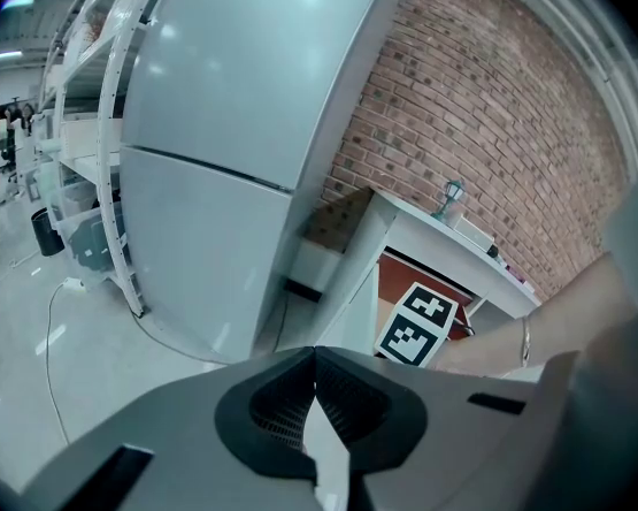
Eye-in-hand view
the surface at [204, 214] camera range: 30.5 cm.
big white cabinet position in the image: [233, 112]
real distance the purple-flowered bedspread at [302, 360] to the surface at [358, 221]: Not found.
